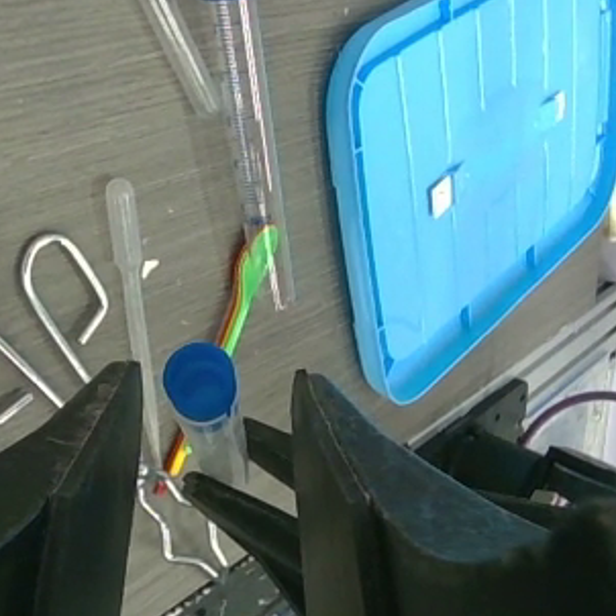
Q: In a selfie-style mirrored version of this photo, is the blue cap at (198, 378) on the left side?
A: No
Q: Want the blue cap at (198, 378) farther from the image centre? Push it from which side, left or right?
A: Right
